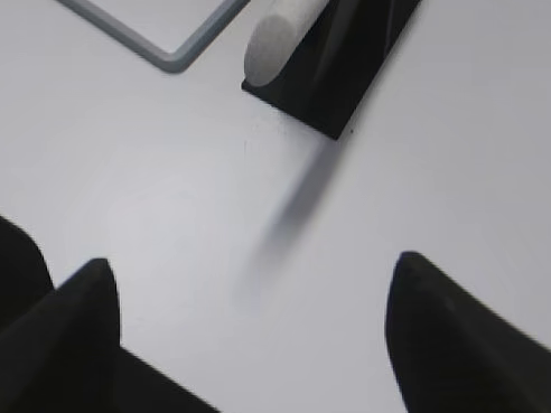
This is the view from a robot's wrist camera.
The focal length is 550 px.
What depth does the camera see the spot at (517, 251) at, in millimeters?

Around 367 mm.

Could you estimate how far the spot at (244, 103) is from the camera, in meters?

Roughly 0.382 m.

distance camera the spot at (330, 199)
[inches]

Looks like 14.3 in.

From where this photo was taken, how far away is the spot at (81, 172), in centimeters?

I'd estimate 34.7 cm.

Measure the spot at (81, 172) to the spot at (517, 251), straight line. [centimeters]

About 28.7 cm.

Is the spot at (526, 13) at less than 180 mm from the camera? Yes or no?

no

